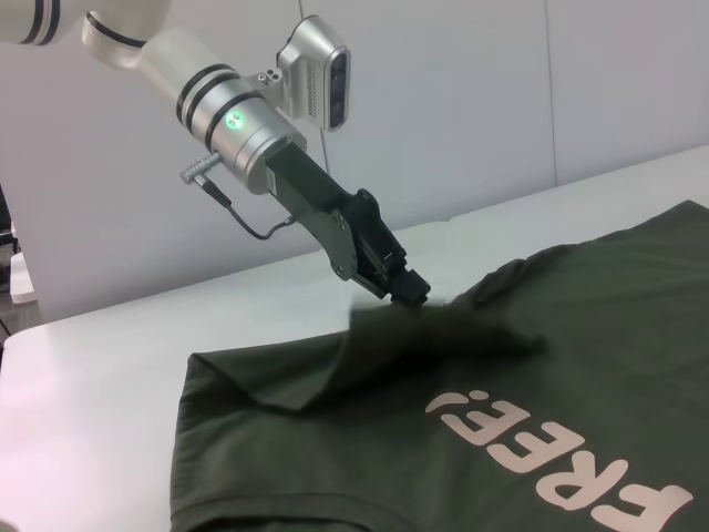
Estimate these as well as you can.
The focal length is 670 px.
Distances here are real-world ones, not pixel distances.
The spot at pixel column 678, row 37 and the spot at pixel column 527, row 105 are 11.9 in apart.
The spot at pixel column 353, row 123 and the spot at pixel column 235, row 337 are 15.3 in apart.
The spot at pixel column 53, row 266 and the spot at pixel column 537, row 191 are 27.8 in apart.
Of the spot at pixel column 678, row 37 and the spot at pixel column 353, row 123, the camera is farther from the spot at pixel column 678, row 37.
In this image, the depth of the spot at pixel column 537, row 191 is roughly 41.9 in.
The distance from the camera to the spot at pixel column 235, row 337 comes out to 26.5 in.
